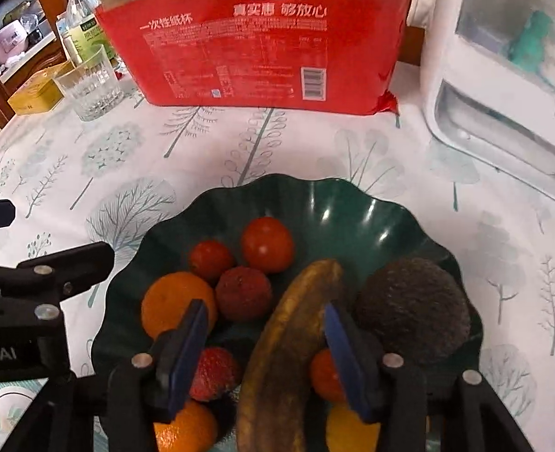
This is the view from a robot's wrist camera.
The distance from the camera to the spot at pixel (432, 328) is 0.112 m.
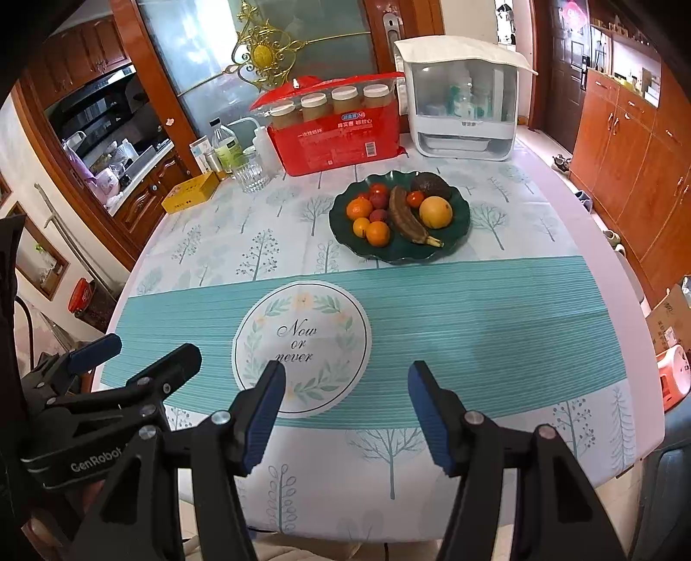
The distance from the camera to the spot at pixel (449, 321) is 0.325 m.
